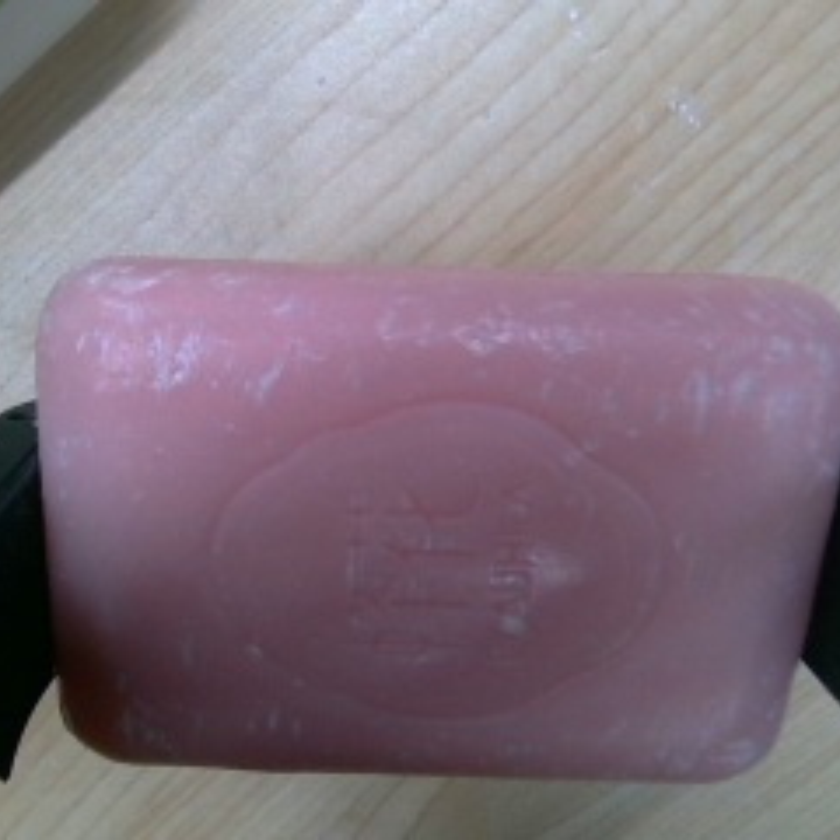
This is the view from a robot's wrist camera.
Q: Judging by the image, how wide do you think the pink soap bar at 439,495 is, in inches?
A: 2.0
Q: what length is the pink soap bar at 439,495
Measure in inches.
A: 3.0
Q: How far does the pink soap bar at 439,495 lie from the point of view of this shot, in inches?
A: 2.7
